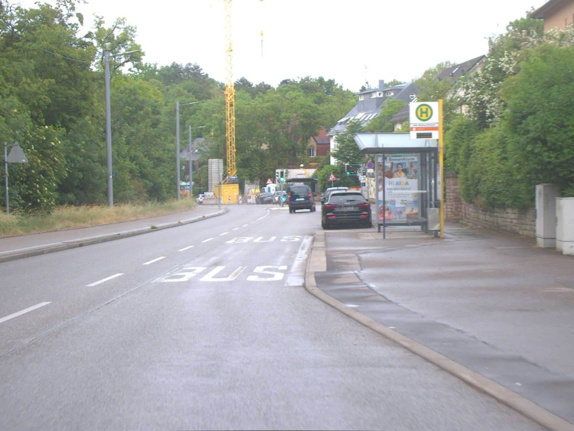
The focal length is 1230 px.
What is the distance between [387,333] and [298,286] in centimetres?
619

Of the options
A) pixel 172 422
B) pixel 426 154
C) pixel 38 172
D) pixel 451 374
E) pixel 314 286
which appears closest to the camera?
pixel 172 422

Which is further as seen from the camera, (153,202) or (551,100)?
(153,202)

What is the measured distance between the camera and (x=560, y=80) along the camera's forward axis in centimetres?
2393

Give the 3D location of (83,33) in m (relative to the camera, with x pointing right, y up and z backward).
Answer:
(-11.10, 9.81, -66.77)

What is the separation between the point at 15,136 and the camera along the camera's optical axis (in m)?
45.6

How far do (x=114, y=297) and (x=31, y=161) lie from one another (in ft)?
111

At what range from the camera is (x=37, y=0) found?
2741 inches

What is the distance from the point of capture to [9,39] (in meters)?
63.9

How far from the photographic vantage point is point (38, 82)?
58.8m

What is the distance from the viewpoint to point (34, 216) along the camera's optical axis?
43.4 meters

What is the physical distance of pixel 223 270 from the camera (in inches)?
880

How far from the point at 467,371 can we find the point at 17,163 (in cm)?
3431

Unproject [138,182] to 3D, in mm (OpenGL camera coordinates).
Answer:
(-9261, 2004, -76392)

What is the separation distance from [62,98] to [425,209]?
33085 millimetres

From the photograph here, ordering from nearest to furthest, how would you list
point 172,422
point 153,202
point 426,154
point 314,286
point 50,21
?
1. point 172,422
2. point 314,286
3. point 426,154
4. point 50,21
5. point 153,202

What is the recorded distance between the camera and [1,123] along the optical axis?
1688 inches

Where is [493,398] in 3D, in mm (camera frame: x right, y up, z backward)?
(1463, -1284, -8725)

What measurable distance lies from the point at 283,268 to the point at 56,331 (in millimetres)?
9885

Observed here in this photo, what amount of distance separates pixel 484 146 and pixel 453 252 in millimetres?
14296

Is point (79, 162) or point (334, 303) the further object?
point (79, 162)

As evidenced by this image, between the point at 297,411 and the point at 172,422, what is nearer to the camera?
the point at 172,422

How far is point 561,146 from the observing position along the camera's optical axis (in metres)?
23.6
